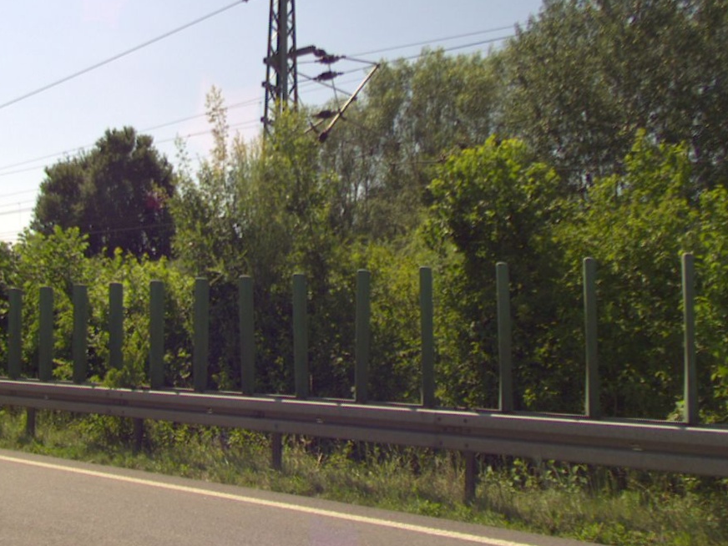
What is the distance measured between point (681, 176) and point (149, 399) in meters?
5.91

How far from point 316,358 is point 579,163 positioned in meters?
31.0

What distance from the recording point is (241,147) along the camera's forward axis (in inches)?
514

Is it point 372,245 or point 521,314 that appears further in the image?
point 372,245

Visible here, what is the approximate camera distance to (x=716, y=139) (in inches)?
1558

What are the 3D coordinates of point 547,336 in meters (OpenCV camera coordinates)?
(1.96, 0.70, 9.94)

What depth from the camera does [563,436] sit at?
21.8 feet

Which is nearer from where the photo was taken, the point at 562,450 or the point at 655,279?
the point at 562,450

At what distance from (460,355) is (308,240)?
3.10 m

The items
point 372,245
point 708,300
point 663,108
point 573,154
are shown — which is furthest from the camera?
point 663,108

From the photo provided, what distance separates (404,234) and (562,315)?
424 centimetres

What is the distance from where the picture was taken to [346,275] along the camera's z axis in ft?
43.8

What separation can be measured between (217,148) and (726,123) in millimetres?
33342

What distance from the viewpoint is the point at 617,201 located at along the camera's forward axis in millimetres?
10153

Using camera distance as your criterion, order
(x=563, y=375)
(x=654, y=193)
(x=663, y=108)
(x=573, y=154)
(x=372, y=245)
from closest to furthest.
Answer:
(x=563, y=375)
(x=654, y=193)
(x=372, y=245)
(x=573, y=154)
(x=663, y=108)

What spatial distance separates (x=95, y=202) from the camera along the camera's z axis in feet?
179

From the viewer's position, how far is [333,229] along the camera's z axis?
13135 mm

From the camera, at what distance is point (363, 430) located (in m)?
7.46

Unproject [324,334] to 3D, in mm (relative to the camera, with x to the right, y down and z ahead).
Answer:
(-544, 794, 11183)

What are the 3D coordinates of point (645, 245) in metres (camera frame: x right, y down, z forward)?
(2.82, -0.26, 9.51)

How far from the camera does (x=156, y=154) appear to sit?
57.3 meters

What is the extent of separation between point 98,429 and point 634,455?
26.2 ft

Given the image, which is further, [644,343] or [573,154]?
[573,154]
